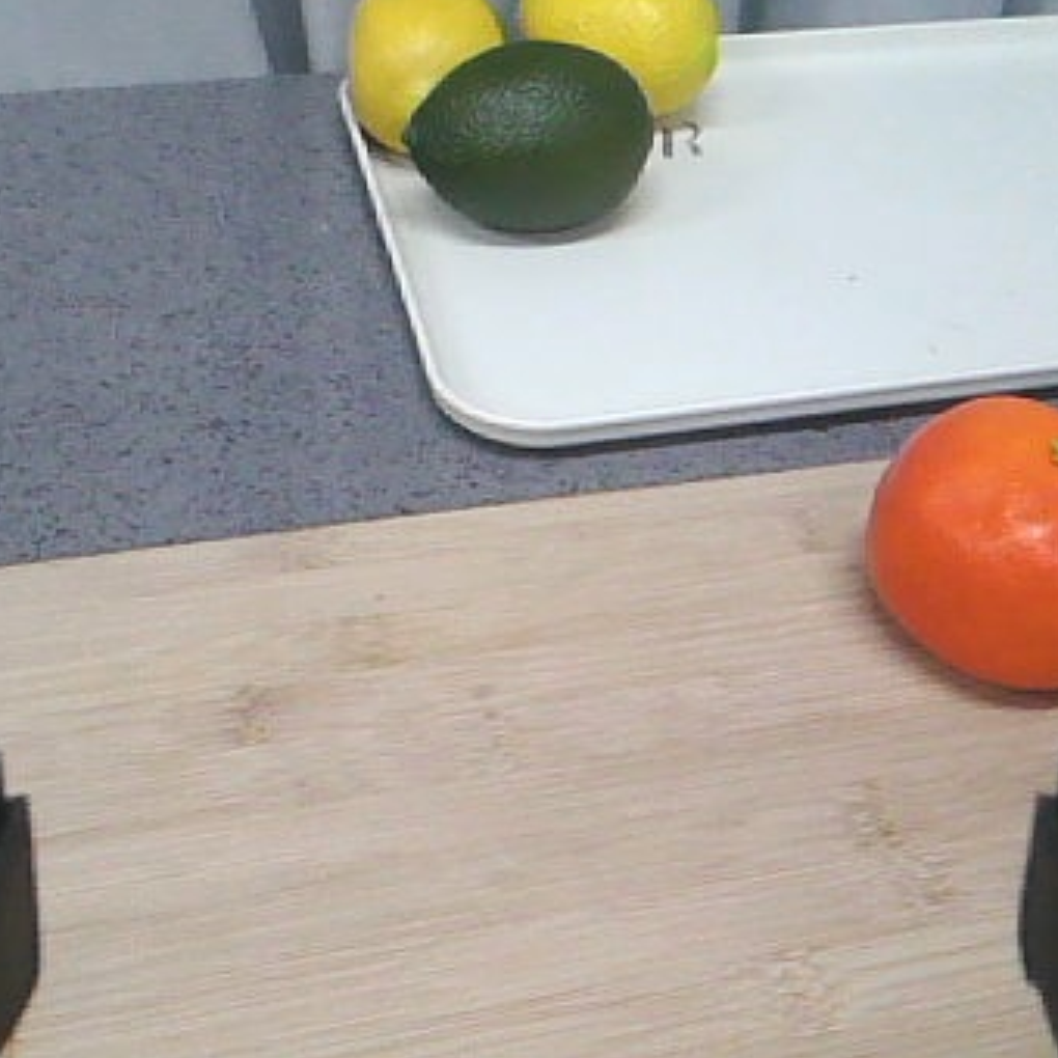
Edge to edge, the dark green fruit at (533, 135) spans 7.2 cm.
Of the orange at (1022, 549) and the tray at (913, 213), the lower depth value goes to the orange.
